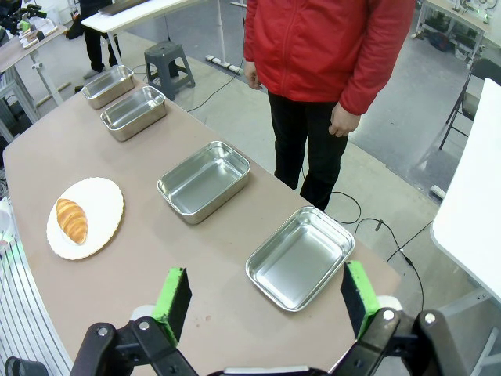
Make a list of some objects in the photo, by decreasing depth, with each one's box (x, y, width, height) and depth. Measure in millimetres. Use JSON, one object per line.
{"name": "gray plastic stool", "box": [145, 42, 51, 58], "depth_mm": 1981}
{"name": "white table", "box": [82, 0, 159, 74], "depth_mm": 1380}
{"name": "rectangular metal tray", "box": [81, 65, 54, 44], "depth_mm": 911}
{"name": "rectangular metal tray", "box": [100, 86, 66, 55], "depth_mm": 804}
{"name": "rectangular metal tray", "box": [157, 141, 93, 83], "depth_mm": 638}
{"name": "white plate", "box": [47, 178, 77, 82], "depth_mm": 618}
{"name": "croissant", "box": [56, 198, 32, 46], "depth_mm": 551}
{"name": "white table", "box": [431, 79, 70, 295], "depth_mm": 543}
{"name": "rectangular metal tray", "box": [246, 207, 109, 105], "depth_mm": 518}
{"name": "white table", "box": [4, 93, 395, 282], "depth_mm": 462}

